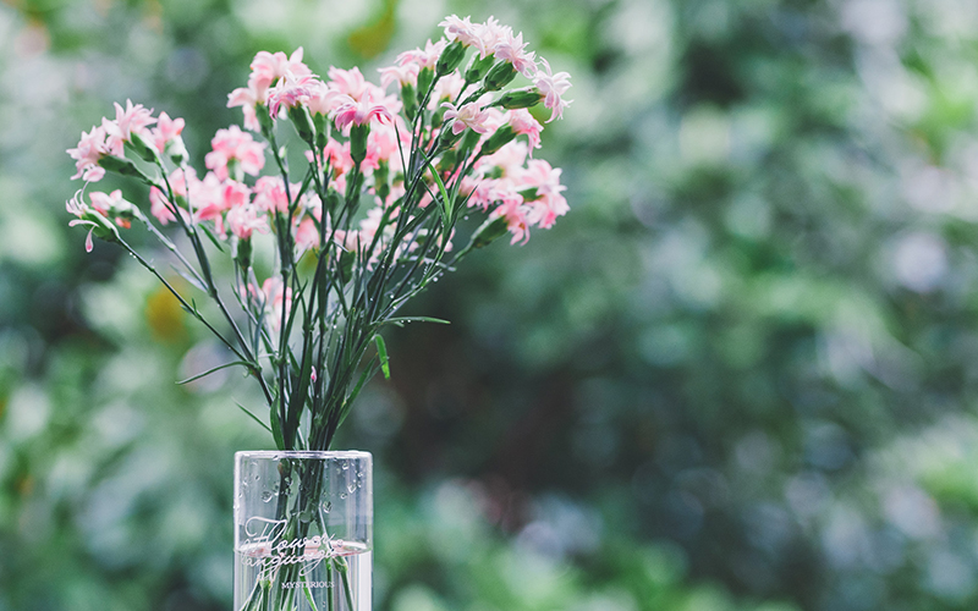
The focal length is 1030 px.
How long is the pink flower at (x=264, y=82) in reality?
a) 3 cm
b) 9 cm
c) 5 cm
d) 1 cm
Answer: c
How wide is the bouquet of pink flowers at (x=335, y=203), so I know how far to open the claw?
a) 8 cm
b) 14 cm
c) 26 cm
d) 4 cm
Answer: c
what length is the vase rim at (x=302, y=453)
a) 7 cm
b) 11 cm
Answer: a
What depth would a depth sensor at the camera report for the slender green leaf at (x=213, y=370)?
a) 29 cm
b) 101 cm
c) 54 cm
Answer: c
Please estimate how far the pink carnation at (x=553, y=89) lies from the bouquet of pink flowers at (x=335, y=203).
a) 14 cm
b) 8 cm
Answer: a
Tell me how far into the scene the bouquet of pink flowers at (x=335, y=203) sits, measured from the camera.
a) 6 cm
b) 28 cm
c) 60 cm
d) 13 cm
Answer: c
